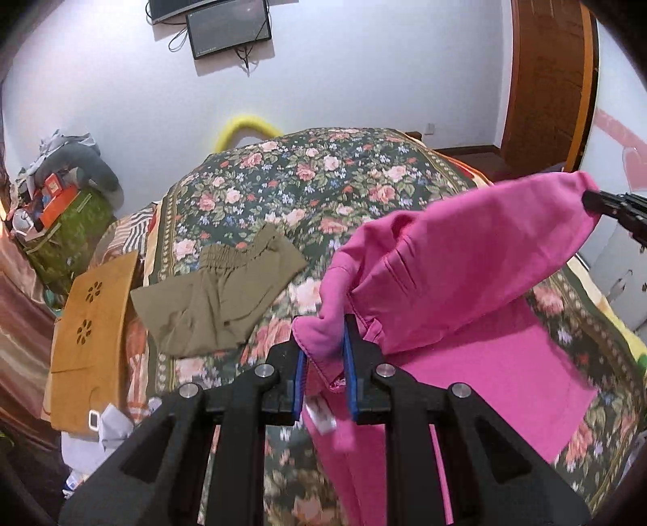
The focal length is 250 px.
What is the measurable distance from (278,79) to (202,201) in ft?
3.21

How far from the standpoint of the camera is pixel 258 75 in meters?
1.02

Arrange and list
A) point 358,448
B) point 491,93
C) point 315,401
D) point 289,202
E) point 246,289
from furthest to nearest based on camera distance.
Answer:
point 491,93, point 289,202, point 246,289, point 315,401, point 358,448

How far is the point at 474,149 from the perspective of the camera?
177.4cm

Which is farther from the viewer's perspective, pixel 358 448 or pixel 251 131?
pixel 251 131

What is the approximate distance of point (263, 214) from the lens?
0.56 meters

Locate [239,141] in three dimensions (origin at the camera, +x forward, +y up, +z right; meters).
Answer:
(1.259, 0.687, -0.491)

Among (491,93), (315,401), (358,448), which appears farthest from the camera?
(491,93)

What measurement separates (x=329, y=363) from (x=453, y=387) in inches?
2.53

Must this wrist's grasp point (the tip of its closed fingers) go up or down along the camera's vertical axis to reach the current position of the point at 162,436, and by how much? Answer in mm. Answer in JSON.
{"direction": "down", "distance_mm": 18}

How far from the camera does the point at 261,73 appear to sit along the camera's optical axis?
1.01m

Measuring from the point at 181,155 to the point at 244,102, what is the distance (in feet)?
1.56

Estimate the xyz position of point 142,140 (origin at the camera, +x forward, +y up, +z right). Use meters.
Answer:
(1.008, 0.688, -1.045)

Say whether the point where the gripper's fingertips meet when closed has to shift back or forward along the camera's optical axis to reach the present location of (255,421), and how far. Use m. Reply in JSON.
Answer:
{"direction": "back", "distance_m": 0.073}

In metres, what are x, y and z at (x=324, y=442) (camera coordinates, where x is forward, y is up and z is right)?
(0.170, -0.153, -0.001)

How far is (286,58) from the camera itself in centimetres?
99.0

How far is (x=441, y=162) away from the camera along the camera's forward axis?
0.52 metres

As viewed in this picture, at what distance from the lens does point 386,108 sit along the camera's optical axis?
1368 millimetres

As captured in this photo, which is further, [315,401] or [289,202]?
[289,202]

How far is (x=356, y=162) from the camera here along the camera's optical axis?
589mm

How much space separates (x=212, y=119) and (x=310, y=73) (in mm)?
604

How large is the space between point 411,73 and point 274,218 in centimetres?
146.5

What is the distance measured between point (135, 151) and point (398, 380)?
1.63 m

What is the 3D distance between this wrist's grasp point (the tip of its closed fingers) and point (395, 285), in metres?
0.06

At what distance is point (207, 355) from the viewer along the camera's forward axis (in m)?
0.34

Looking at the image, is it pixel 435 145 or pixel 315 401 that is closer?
pixel 315 401

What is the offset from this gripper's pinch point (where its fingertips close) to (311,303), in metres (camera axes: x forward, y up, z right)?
(0.175, -0.018, -0.017)
